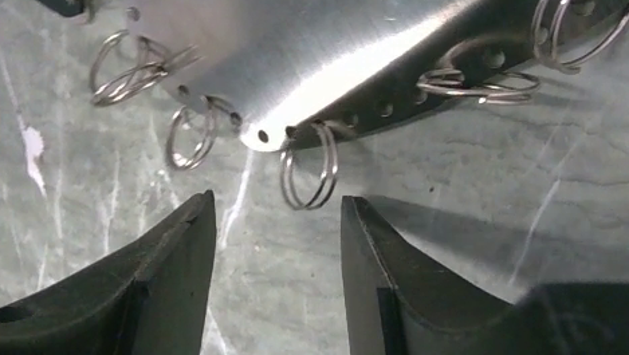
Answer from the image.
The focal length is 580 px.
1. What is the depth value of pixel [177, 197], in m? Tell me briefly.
Maybe 0.196 m.
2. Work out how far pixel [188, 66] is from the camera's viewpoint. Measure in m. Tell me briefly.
Around 0.165 m.
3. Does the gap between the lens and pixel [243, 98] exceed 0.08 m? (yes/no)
yes
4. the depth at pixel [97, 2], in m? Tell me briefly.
0.173 m or so.
